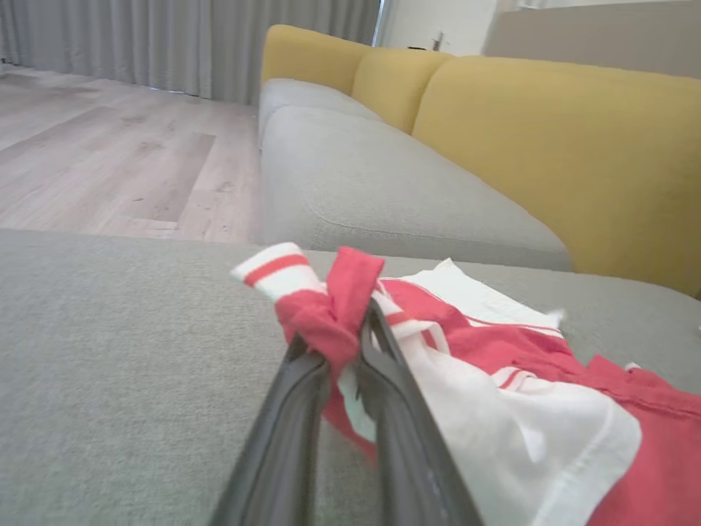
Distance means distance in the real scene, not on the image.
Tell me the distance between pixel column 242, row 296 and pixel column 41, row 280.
13.4 cm
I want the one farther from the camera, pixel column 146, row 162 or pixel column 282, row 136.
pixel column 146, row 162
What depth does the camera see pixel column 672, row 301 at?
47.0 cm
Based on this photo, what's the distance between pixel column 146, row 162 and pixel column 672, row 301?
171.7 cm
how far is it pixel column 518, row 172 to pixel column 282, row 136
63.6 cm
